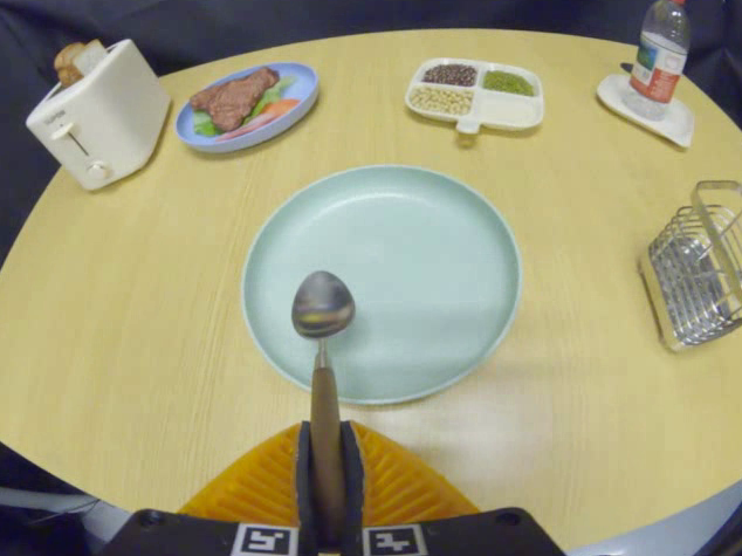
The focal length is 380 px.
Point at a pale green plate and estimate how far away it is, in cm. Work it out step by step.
Pixel: (421, 242)
Edge pixels: (242, 285), (521, 285)
Size in pixels = 521 - 242 = 279 px
Real size ≈ 20.4 cm
Distance from the camera = focal length · real size / size in pixels = 380 · 20.4 / 279 = 27.8 cm
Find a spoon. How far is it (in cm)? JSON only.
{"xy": [323, 324], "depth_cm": 20.4}
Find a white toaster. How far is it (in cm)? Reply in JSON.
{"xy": [100, 125], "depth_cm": 34.8}
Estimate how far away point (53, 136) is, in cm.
32.1
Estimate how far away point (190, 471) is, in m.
0.219
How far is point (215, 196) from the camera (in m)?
0.384
